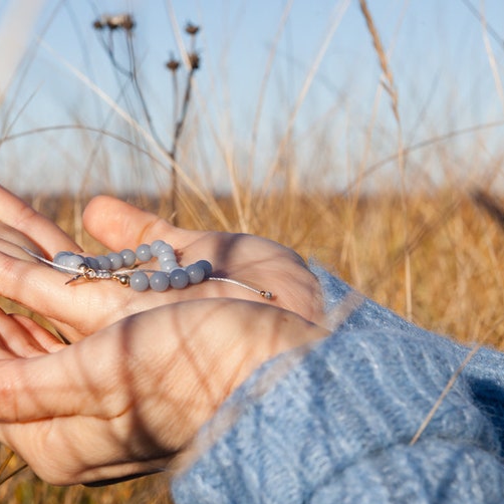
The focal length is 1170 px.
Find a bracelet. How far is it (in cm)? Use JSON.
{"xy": [135, 274], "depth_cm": 43.0}
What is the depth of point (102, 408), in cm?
33.7
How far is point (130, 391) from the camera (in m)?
0.337
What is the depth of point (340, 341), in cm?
33.1
